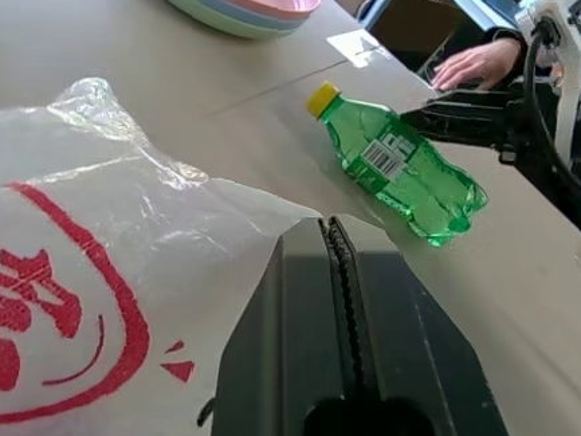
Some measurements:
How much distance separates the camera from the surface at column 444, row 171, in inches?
~16.0 in
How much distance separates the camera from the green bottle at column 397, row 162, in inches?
~15.7 in
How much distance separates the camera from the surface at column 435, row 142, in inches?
~22.7 in
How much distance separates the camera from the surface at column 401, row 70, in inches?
~26.2 in
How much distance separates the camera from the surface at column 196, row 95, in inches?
~15.3 in
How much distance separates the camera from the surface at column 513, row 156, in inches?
~14.7 in
